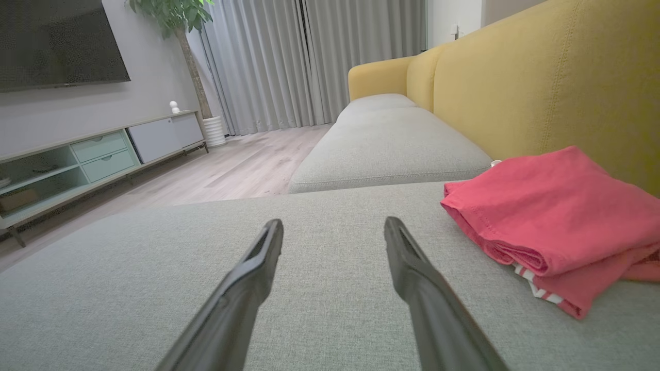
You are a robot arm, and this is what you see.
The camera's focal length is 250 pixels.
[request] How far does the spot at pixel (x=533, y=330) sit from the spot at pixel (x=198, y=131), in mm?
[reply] 3254 mm
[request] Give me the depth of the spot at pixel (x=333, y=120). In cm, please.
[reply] 362.2 cm
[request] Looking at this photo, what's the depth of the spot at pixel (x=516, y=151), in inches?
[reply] 22.4 in
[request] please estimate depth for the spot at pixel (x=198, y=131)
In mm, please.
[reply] 2837 mm
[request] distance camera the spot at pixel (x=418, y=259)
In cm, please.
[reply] 8.4 cm
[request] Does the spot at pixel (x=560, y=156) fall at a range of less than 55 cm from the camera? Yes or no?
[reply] Yes
